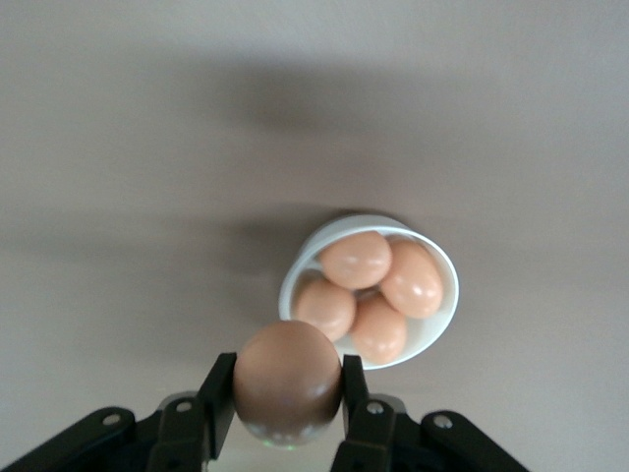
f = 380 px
From this photo, how wide is the orange-brown egg? Roughly is fine. 4 centimeters
Along the viewing direction, how far away is the orange-brown egg? Roughly is fine. 13 centimeters
